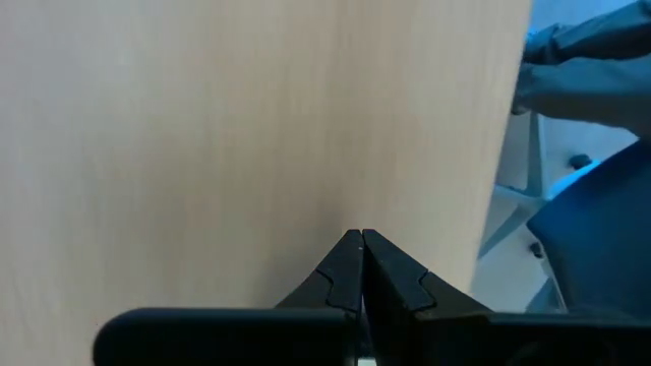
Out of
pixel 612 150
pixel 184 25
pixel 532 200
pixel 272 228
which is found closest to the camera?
pixel 184 25

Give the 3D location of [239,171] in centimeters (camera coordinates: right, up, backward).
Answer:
(-2.7, 0.5, -9.9)

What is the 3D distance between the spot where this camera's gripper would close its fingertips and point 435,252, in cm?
3.2

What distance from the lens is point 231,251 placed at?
0.106m

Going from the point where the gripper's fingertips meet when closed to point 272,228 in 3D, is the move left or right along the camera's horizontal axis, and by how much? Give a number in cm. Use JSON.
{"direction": "left", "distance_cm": 2.8}

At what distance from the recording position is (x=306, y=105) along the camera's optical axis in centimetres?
9.7

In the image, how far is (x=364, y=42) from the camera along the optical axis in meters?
0.096

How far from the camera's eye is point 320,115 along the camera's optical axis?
99mm

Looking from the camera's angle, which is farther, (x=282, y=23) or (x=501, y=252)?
(x=501, y=252)

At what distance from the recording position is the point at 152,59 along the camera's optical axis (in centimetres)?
8.7

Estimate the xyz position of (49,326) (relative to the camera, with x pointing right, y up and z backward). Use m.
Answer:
(-0.089, -0.045, -0.104)

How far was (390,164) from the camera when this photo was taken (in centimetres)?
10.8

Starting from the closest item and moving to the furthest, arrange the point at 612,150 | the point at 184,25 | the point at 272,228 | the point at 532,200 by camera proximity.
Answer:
1. the point at 184,25
2. the point at 272,228
3. the point at 532,200
4. the point at 612,150

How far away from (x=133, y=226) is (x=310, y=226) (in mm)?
54

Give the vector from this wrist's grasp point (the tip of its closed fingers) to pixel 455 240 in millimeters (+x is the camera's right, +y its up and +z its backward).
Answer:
(37, -1, -12)

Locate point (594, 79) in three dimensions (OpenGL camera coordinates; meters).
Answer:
(0.625, 0.251, -0.765)

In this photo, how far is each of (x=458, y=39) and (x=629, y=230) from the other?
929 millimetres

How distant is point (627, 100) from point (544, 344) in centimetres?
91.5

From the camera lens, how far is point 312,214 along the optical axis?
108mm

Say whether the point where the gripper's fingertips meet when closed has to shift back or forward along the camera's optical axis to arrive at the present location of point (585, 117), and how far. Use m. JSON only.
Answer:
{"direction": "forward", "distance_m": 0.690}

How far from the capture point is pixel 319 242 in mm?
111

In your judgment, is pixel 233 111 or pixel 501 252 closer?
pixel 233 111

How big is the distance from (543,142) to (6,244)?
131.4cm

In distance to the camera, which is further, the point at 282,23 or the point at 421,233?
the point at 421,233

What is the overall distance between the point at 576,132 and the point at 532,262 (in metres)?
0.554

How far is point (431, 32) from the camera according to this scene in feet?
0.322
